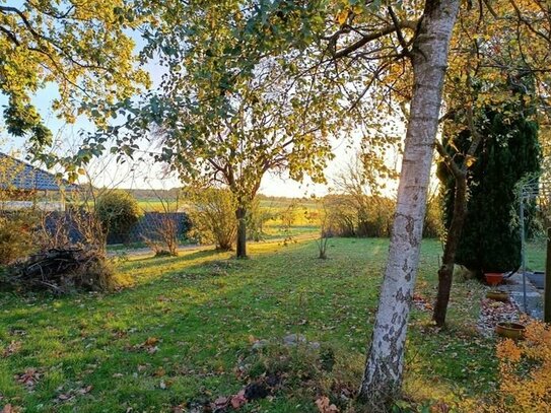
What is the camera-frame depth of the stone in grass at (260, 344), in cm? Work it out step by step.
Edge pixels: (251, 347), (269, 341)
Real span across the line of sight ≈ 21.7 cm
Apparent span = √((269 - 251)² + (347 - 341)²) = 19 px
Focal length ≈ 420 px
Distance = focal length × real span / apparent span = 420 × 21.7 / 19 = 479.7 cm
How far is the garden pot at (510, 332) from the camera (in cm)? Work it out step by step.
Edge pixels: (495, 327), (524, 333)
Real span across the line of sight ≈ 38.2 cm
Apparent span = √((524 - 495)² + (333 - 327)²) = 30 px
Distance = focal length × real span / apparent span = 420 × 38.2 / 30 = 534.8 cm
